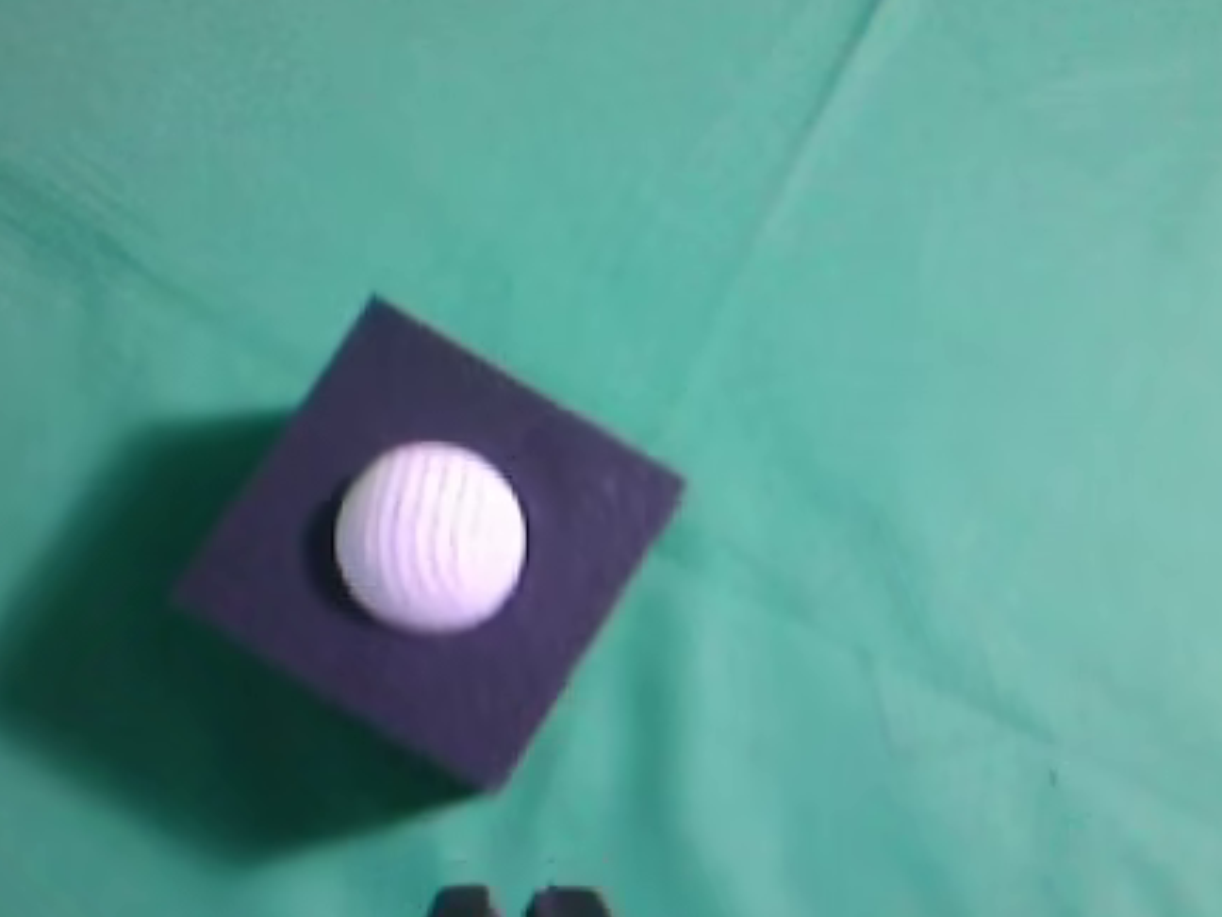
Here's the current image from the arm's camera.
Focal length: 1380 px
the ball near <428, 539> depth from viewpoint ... 28.6 centimetres
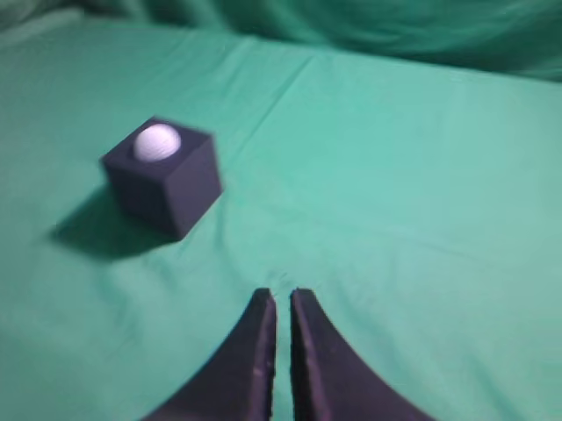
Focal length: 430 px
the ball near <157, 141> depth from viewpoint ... 40.8 centimetres
